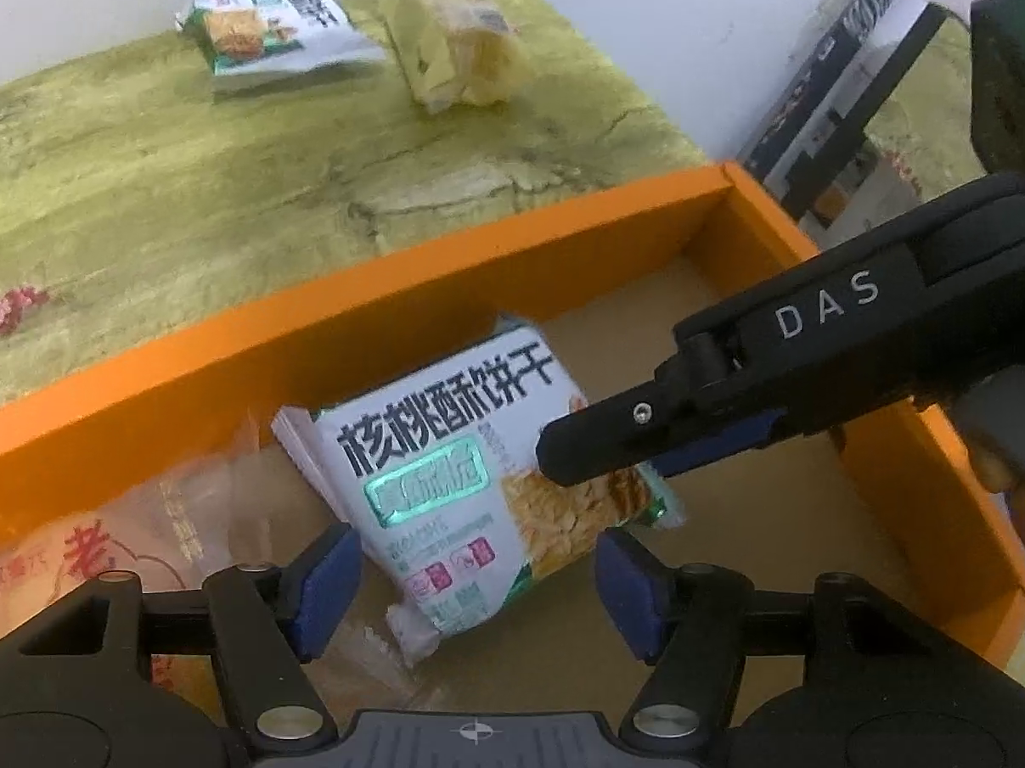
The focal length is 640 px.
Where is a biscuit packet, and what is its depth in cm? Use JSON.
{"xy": [427, 461], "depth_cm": 18.3}
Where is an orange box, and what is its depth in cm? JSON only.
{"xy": [64, 449], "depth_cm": 15.4}
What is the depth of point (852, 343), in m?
0.10
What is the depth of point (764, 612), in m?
0.09
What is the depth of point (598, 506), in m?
0.19
